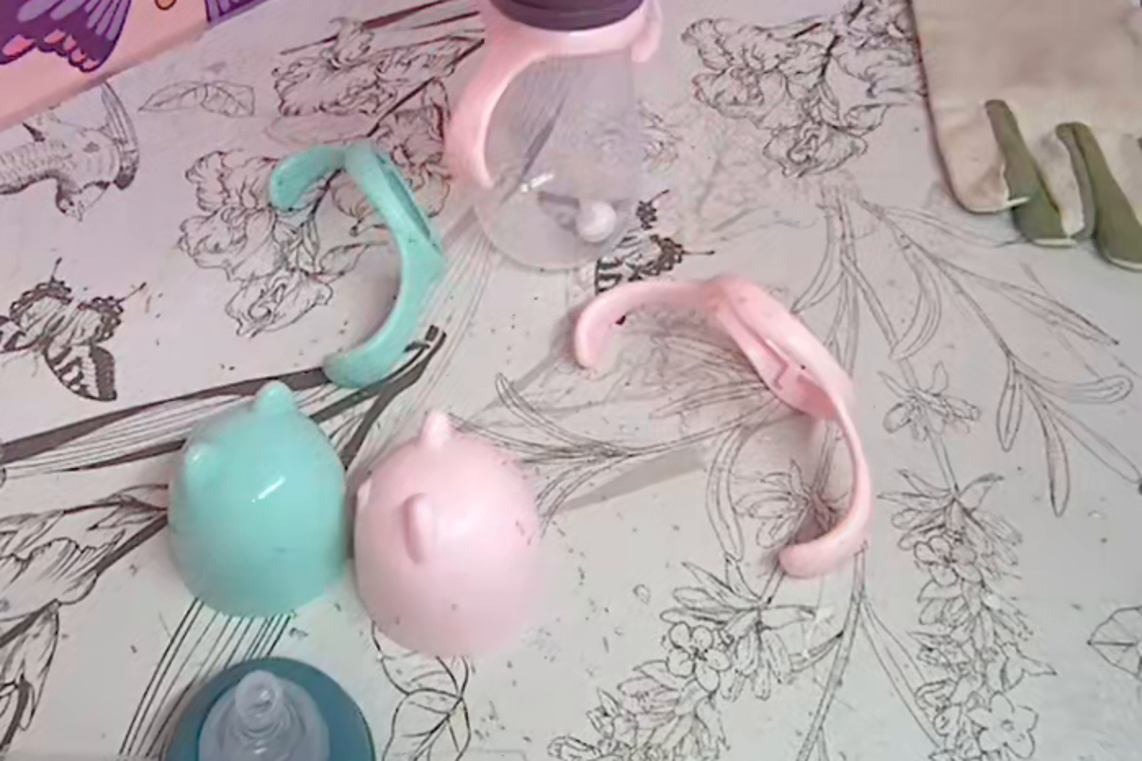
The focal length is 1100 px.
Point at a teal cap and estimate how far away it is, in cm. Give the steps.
Location: (256, 513)
Opposite edges: (204, 425), (314, 600)
Size in pixels = √((314 - 204)² + (600 - 425)²) = 207 px
True size ≈ 6.9 cm
Distance from the camera = focal length × true size / size in pixels = 1100 × 6.9 / 207 = 36.7 cm
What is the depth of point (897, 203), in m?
0.54
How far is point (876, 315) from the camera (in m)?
0.49
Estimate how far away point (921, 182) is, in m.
0.55
